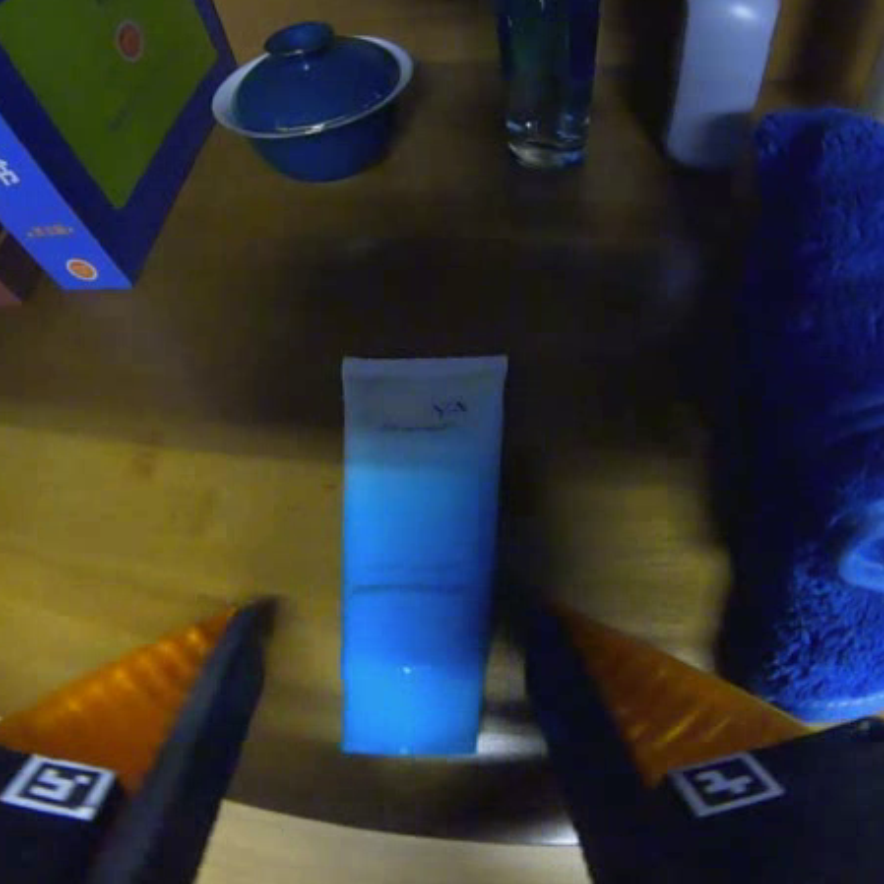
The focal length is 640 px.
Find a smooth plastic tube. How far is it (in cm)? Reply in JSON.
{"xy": [416, 544], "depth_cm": 13.6}
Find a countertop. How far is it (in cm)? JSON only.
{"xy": [69, 489], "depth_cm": 18.9}
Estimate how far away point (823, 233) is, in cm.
11.3
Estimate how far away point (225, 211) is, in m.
0.25
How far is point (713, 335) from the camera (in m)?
0.18
